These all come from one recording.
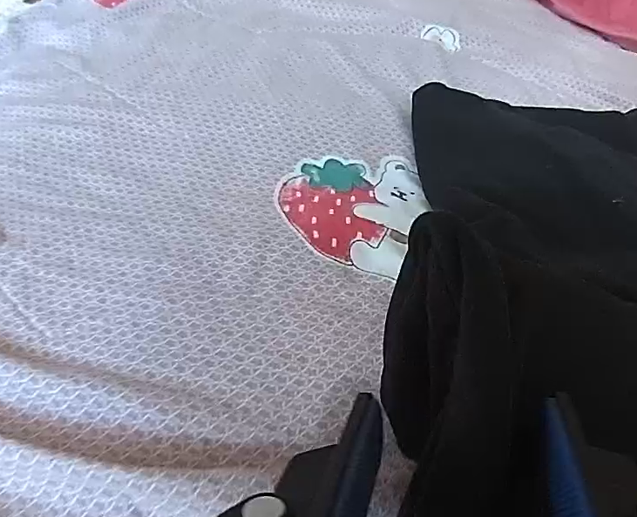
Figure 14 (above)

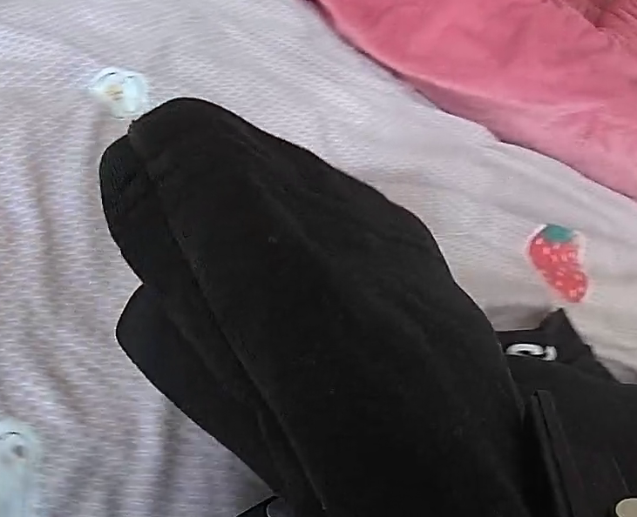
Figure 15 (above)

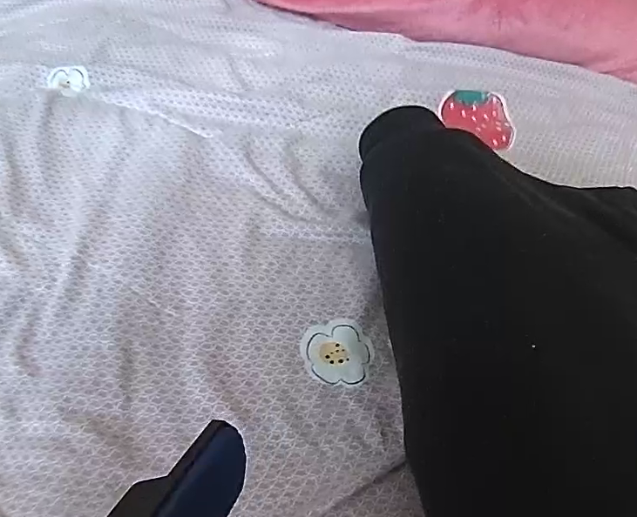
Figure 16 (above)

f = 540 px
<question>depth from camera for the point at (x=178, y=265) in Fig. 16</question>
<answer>~10.4 inches</answer>
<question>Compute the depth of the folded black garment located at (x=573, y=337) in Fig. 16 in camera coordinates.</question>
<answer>~7.2 inches</answer>
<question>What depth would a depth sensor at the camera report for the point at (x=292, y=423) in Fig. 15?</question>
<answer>~3.3 inches</answer>
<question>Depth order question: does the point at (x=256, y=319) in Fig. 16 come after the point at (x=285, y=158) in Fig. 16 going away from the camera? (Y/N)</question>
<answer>N</answer>
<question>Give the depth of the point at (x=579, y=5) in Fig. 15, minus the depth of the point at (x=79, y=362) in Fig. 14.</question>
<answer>32.6 inches</answer>
